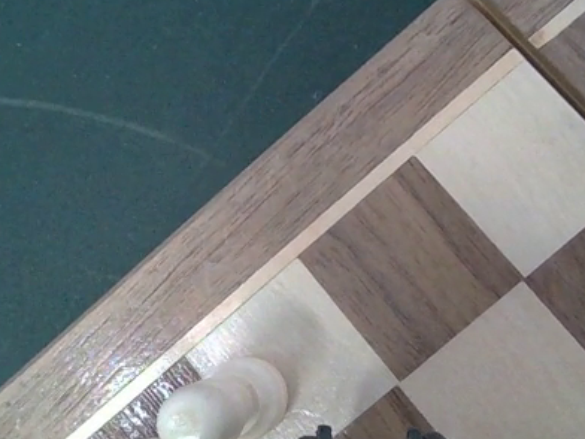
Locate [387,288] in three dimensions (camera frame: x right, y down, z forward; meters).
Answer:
(0.018, 0.013, 0.108)

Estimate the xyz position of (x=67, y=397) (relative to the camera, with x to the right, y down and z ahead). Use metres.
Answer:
(-0.046, 0.037, 0.122)

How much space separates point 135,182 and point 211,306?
51 millimetres

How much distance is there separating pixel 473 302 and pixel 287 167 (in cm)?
4.4

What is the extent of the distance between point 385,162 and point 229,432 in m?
0.056

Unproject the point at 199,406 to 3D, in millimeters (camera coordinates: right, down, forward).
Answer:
(-14, 28, 87)

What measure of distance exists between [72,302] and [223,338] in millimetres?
57

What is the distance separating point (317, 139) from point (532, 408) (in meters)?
0.064

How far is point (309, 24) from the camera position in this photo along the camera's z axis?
0.486 ft

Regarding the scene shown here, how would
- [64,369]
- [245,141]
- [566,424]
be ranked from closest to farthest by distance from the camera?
[566,424]
[64,369]
[245,141]

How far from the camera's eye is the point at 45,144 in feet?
0.534

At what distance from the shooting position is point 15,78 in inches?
6.65

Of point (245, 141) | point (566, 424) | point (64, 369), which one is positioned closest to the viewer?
point (566, 424)

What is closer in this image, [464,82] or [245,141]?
[464,82]

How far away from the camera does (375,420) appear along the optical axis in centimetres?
10.5

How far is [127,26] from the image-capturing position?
0.162 meters

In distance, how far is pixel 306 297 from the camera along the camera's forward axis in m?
0.112

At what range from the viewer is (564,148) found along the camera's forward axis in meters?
0.103

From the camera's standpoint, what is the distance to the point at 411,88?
0.112 m

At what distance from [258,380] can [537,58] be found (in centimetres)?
7.9

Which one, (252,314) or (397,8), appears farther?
(397,8)

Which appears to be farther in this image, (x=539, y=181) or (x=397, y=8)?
(x=397, y=8)

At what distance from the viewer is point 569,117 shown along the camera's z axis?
104 mm
